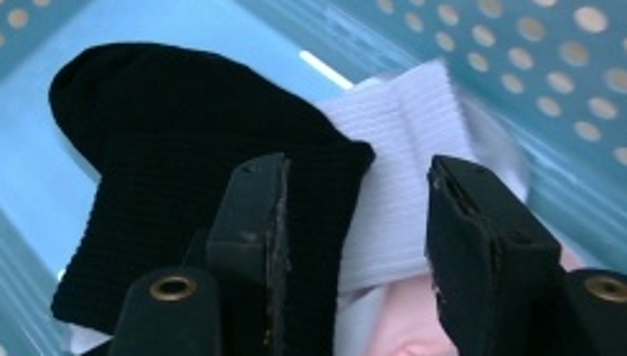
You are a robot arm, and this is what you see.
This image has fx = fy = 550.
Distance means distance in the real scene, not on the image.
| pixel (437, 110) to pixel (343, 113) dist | 0.034 m. |
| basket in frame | Yes. |
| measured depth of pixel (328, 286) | 0.164 m. |
